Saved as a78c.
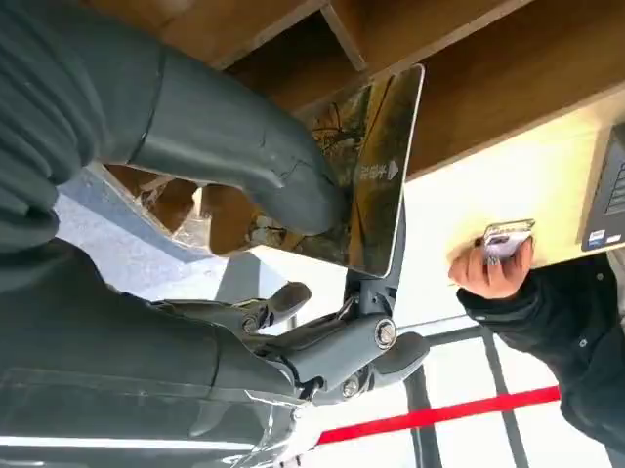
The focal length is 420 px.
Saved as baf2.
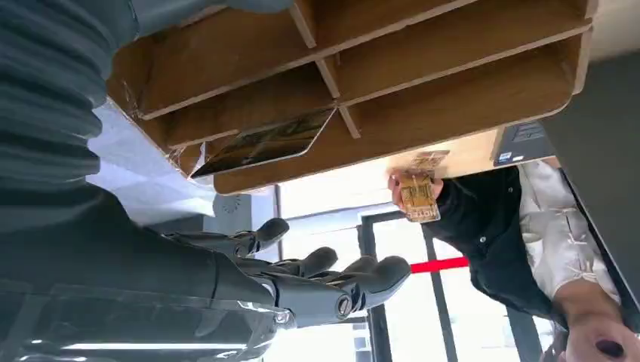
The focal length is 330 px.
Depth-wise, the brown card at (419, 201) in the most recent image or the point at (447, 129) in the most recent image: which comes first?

the point at (447, 129) in the most recent image

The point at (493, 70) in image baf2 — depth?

15.1 centimeters

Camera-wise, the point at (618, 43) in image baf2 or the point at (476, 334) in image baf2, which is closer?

the point at (618, 43) in image baf2

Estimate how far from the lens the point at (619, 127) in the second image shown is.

27.7 centimeters

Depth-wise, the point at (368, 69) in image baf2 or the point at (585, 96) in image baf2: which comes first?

the point at (368, 69) in image baf2

